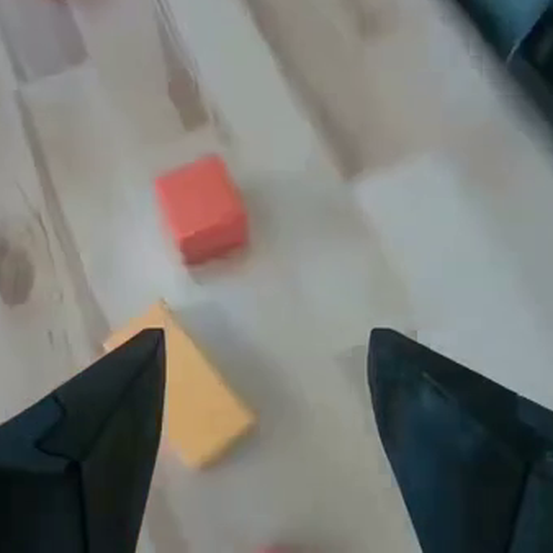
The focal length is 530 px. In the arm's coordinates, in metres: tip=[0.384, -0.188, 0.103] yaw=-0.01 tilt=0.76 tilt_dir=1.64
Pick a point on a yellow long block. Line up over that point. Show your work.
Yellow long block: at (192, 404)
Going straight down, the gripper lands at: (272, 421)
Offset right in the picture ≈ -0.030 m
Offset up in the picture ≈ 0.005 m
Picture right, in the arm's axes = (cos(yaw), sin(yaw)) = (cos(-0.01), sin(-0.01)) = (1.000, -0.010)
Picture up, in the arm's axes = (-sin(yaw), cos(yaw)) = (0.010, 1.000)
Move = offset right × picture right + offset up × picture up = -0.030 × (1.000, -0.010) + 0.005 × (0.010, 1.000) = (-0.030, 0.005) m
New position = tip + move = (0.384, -0.188) + (-0.030, 0.005) = (0.354, -0.183) m
Distance to move = √((-0.030)² + 0.005²) = 0.030 m
Lined up to begin with (within 0.02 m)? 0.030 ≥ 0.02, so no
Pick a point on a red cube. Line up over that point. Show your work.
Red cube: at (200, 210)
Going straight down, the gripper lands at: (272, 421)
Offset right in the picture ≈ -0.026 m
Offset up in the picture ≈ 0.077 m
Picture right, in the arm's axes = (cos(yaw), sin(yaw)) = (cos(-0.01), sin(-0.01)) = (1.000, -0.010)
Picture up, in the arm's axes = (-sin(yaw), cos(yaw)) = (0.010, 1.000)
Move = offset right × picture right + offset up × picture up = -0.026 × (1.000, -0.010) + 0.077 × (0.010, 1.000) = (-0.025, 0.077) m
New position = tip + move = (0.384, -0.188) + (-0.025, 0.077) = (0.359, -0.111) m
Distance to move = √((-0.025)² + 0.077²) = 0.081 m
Lined up to begin with (within 0.02 m)? 0.081 ≥ 0.02, so no
